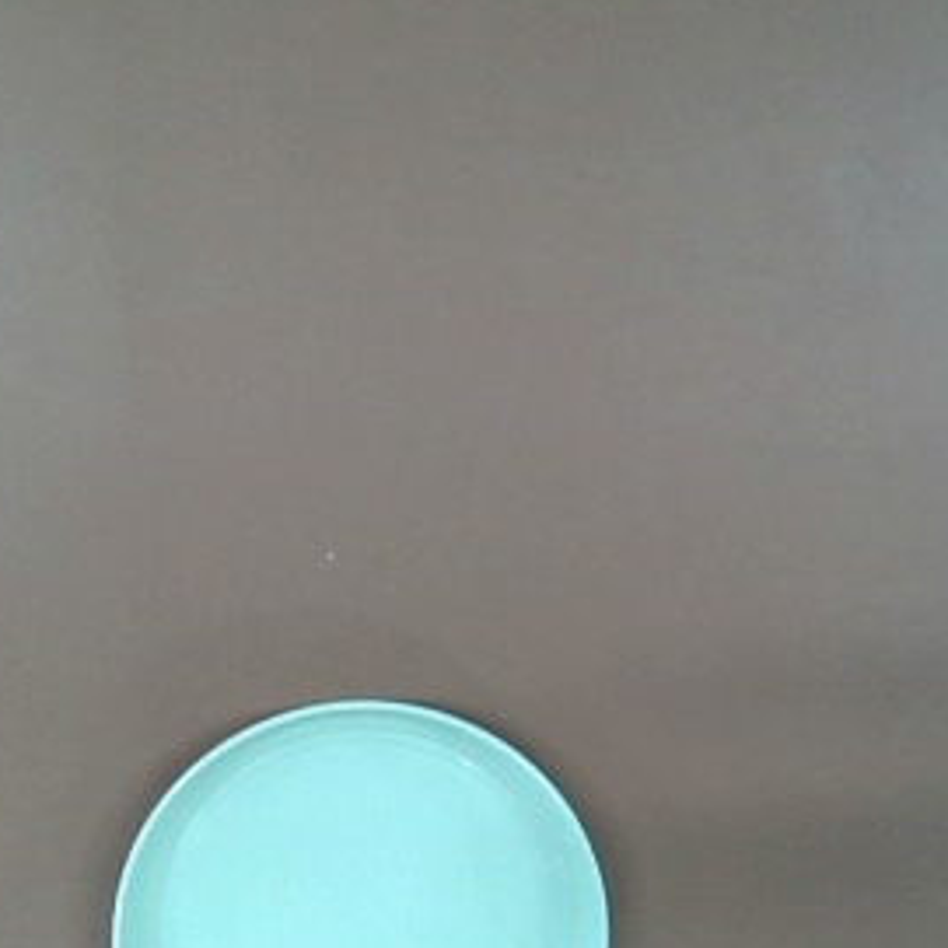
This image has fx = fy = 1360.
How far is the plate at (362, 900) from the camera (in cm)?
54.6
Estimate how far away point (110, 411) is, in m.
0.53
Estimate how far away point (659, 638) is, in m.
0.55
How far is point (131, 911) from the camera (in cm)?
53.9
